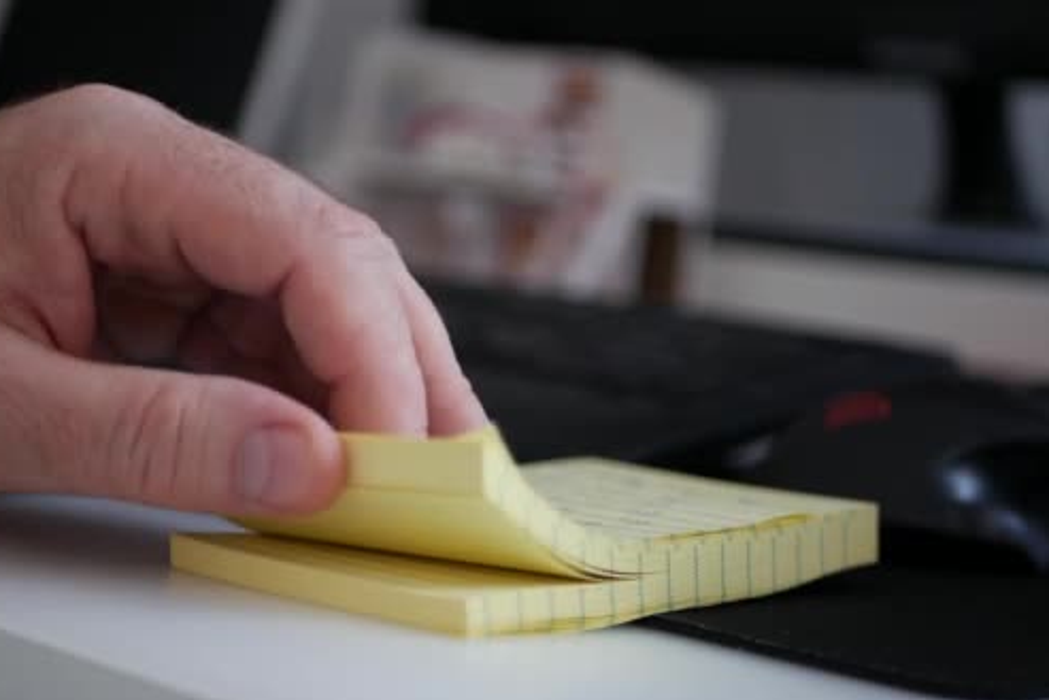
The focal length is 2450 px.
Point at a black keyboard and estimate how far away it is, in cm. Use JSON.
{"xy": [650, 375], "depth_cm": 73.0}
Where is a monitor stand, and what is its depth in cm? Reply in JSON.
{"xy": [979, 158], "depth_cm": 119.8}
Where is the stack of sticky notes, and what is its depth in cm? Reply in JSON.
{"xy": [528, 543], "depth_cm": 46.7}
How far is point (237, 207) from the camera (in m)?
0.51
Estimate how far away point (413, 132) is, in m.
1.38
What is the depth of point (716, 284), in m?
1.39
